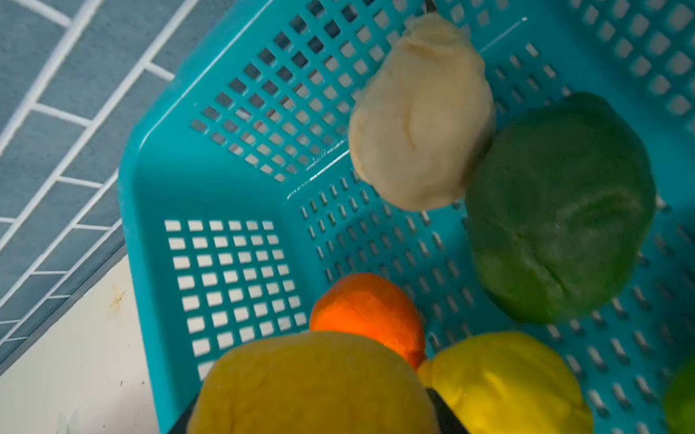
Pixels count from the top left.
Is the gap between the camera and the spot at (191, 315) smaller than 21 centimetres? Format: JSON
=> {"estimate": true}
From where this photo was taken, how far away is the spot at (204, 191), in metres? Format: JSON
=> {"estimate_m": 0.207}
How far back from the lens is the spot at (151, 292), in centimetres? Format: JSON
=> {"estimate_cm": 16.1}
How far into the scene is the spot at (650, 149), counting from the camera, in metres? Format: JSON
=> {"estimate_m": 0.174}
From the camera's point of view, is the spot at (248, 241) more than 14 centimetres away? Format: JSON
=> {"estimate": true}
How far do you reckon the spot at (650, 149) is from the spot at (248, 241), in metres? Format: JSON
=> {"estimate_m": 0.210}
